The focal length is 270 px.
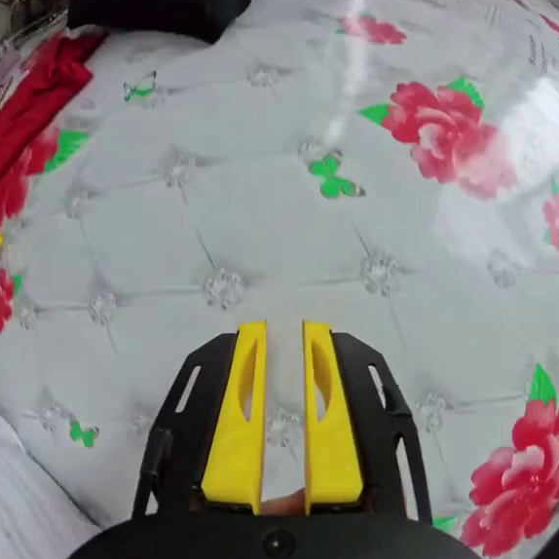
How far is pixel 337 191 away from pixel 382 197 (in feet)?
0.13

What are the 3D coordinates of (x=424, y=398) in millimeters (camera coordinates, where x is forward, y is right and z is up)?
(193, 121, -93)

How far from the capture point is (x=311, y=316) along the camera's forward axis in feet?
0.68

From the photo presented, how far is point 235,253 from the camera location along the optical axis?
0.22 metres

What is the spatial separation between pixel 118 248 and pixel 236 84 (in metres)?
0.21

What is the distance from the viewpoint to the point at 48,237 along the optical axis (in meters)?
0.24

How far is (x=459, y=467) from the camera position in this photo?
7.11 inches

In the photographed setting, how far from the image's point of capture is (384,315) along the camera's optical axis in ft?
0.67

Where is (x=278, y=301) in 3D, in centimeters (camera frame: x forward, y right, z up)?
(21.1, -0.1, -1.7)

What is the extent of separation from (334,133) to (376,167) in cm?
5.1

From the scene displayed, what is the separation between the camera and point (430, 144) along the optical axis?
0.24m

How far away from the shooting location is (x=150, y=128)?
0.25 m

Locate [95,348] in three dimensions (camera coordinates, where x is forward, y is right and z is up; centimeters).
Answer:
(21.2, -16.9, -5.7)

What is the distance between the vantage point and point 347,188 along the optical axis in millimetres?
227

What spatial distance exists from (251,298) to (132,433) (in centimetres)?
16.1

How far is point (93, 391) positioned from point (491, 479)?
40.2cm

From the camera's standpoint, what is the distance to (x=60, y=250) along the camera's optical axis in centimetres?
23.4

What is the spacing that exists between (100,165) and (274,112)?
0.19 meters
